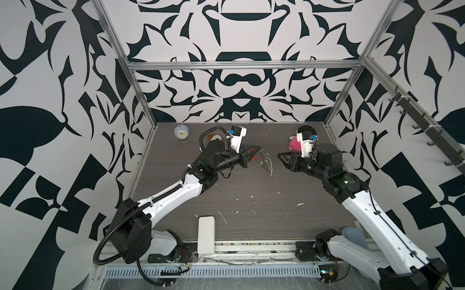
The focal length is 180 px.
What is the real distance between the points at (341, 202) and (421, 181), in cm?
38.8
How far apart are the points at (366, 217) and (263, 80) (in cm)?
82.4
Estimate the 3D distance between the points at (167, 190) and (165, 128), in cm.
80.7
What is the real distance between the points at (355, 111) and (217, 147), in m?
0.870
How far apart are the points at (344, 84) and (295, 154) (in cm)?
72.8
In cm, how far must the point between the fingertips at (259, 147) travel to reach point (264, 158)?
4.8
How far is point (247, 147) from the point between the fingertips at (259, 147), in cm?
7.0
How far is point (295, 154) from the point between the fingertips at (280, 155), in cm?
10.4
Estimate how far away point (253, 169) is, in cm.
84.4
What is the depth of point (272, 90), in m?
1.108
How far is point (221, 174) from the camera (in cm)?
68.0
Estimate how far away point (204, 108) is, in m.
1.200
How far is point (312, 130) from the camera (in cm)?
110.4
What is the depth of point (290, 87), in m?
1.095
